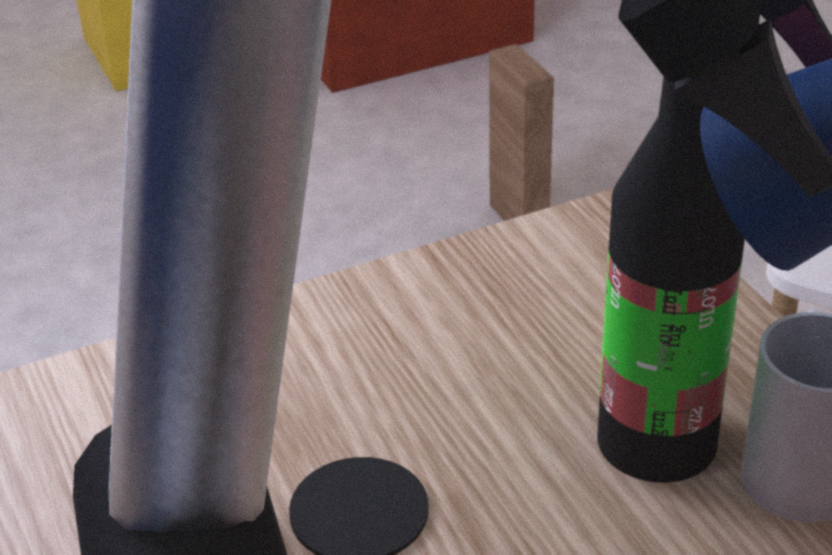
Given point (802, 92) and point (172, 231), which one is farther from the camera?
point (802, 92)

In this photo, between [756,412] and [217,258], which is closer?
[217,258]

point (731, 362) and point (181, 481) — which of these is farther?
point (731, 362)

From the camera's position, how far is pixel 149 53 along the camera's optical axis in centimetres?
46.0

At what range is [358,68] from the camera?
278.6cm

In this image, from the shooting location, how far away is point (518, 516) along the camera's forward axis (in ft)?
2.823

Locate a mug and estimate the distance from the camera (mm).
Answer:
(792, 420), 807 mm

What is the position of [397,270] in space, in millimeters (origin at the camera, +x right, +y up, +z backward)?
(-14, 5, -1060)

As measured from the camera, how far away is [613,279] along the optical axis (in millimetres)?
816

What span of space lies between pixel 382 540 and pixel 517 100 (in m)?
1.469

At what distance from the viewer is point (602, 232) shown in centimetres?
109.0

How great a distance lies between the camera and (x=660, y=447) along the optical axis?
860 mm

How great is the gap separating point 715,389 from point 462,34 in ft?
6.816

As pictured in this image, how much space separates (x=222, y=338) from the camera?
0.514 metres

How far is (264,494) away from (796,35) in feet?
0.974

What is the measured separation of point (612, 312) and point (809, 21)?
10.60 inches

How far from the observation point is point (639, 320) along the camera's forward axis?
810 mm

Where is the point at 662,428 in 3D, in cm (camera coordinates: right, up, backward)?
(14.7, -9.0, -85.1)
